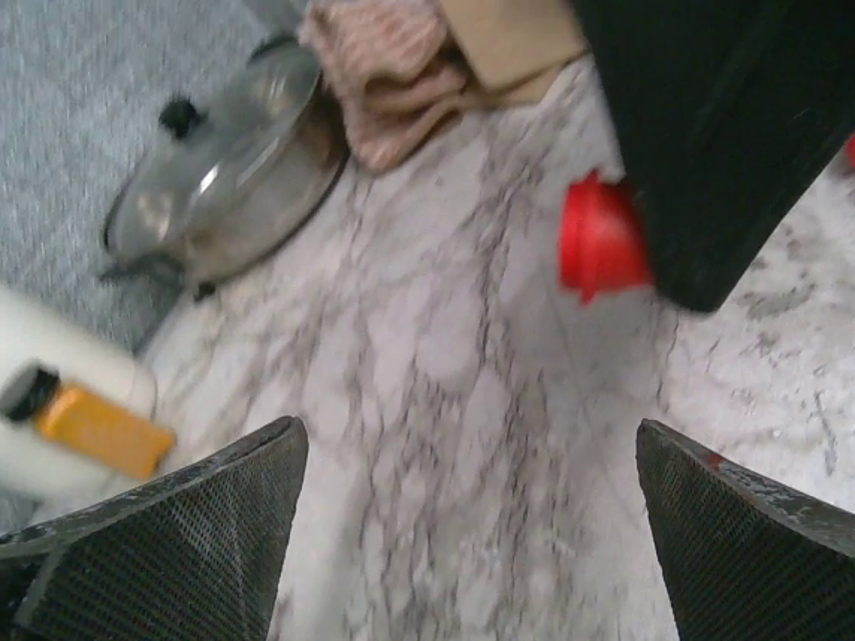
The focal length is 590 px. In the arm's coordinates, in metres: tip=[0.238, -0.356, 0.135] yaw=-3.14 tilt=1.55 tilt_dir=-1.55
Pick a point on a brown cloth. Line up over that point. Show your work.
Brown cloth: at (401, 78)
Going straight down, the gripper lands at: (612, 573)
Offset right in the image ≈ -0.098 m
Offset up in the image ≈ 0.397 m
Image right, in the arm's axes = (cos(yaw), sin(yaw)) = (cos(-3.14), sin(-3.14)) = (-1.000, -0.002)
Image up, in the arm's axes = (-sin(yaw), cos(yaw)) = (0.002, -1.000)
Move = offset right × image right + offset up × image up = -0.098 × (-1.000, -0.002) + 0.397 × (0.002, -1.000) = (0.099, -0.397) m
Goal = tip + move = (0.238, -0.356) + (0.099, -0.397) = (0.337, -0.753) m
Length of the move = √(0.099² + (-0.397)²) = 0.409 m
Already lined up (within 0.02 m)? 0.409 ≥ 0.02, so no
